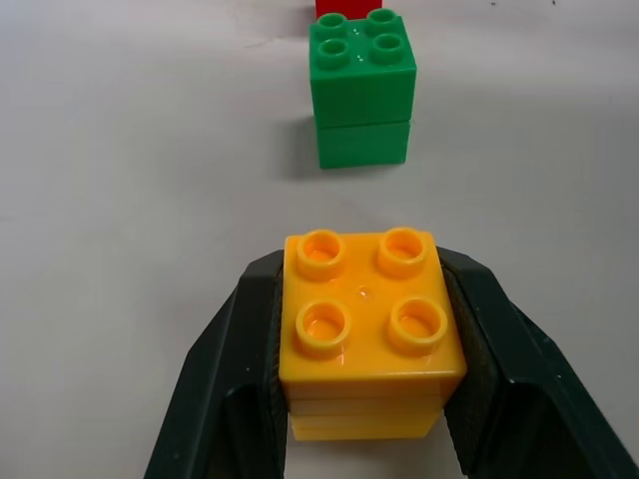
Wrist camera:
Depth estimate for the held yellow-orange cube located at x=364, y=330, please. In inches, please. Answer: 2.8
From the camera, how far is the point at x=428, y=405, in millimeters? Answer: 75
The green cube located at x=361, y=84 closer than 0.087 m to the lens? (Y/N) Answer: N
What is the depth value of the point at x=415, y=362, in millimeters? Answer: 67
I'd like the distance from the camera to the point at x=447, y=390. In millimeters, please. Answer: 70
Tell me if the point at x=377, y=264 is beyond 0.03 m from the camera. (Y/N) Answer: Y
